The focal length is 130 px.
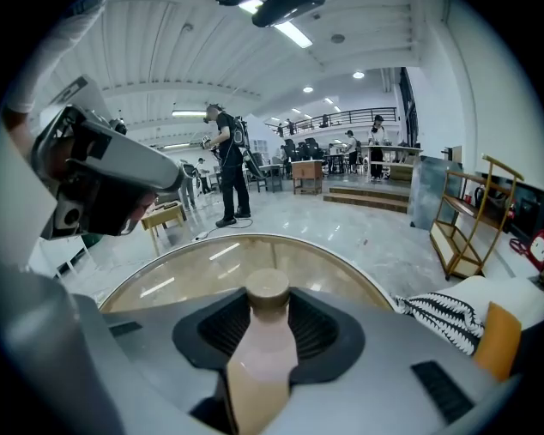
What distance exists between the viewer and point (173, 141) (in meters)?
4.062

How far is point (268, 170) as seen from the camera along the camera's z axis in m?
3.787

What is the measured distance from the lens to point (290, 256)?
0.332 meters

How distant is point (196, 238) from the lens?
1.348m

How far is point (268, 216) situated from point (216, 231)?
0.739 meters

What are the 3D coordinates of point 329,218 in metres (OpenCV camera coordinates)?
(0.711, 0.008, 1.544)

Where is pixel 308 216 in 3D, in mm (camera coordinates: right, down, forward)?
(480, -12, 1675)

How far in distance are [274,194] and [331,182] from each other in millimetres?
1446

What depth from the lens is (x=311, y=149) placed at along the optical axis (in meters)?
3.217

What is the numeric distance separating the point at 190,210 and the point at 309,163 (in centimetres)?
295.8

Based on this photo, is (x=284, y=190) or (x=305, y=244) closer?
(x=305, y=244)

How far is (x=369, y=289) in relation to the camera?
17.6 centimetres

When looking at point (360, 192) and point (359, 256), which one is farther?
point (360, 192)

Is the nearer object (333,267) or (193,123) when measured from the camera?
(333,267)

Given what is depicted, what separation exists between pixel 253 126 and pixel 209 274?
507.4 cm

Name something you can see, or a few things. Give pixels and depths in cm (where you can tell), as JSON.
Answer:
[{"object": "table", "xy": [196, 274], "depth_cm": 34.7}, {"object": "black-and-white striped cushion", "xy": [439, 311]}, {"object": "bottle", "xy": [262, 359]}, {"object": "orange cushion", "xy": [498, 341]}]

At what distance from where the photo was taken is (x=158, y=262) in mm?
298

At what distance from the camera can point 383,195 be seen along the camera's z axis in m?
1.811
